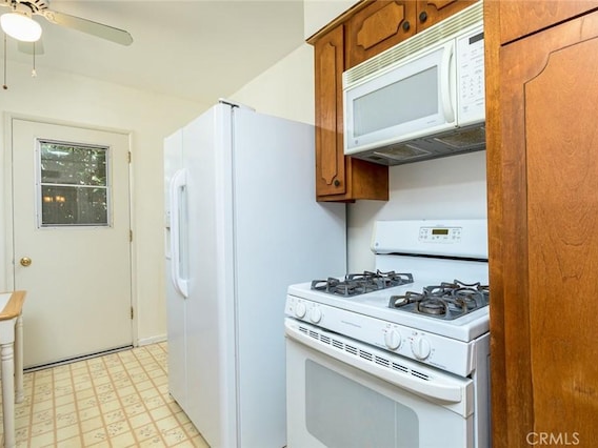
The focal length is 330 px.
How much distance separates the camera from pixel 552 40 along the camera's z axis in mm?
657

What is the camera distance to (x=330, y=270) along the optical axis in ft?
6.25

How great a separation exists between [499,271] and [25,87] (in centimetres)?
342

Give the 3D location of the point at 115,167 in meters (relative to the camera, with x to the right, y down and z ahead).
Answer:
(-1.66, -0.51, 3.07)

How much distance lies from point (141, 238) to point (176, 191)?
1550 millimetres

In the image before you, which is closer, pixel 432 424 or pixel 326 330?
pixel 432 424

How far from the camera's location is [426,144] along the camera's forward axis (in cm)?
141

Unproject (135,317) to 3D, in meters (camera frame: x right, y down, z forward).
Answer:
(-1.53, 0.87, 3.17)

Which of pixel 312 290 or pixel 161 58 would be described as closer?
pixel 312 290

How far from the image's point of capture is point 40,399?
2.31m

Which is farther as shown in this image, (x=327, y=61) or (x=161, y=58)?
(x=161, y=58)

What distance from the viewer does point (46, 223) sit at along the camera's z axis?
9.16 ft

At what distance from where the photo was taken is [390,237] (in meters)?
1.68

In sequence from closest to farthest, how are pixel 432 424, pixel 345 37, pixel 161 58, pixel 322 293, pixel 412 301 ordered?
pixel 432 424 → pixel 412 301 → pixel 322 293 → pixel 345 37 → pixel 161 58

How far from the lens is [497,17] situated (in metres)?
0.75

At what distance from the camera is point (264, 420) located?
163cm

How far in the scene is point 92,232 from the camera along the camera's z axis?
117 inches

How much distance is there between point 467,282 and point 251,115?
1.23m

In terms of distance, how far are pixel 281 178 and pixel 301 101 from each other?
3.35ft

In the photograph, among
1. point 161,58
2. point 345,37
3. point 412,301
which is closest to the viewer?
point 412,301

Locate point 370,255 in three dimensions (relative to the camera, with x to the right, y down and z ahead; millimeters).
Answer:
(415, 180, 1919)

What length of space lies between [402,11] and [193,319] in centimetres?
176

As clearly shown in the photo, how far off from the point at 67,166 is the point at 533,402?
341cm
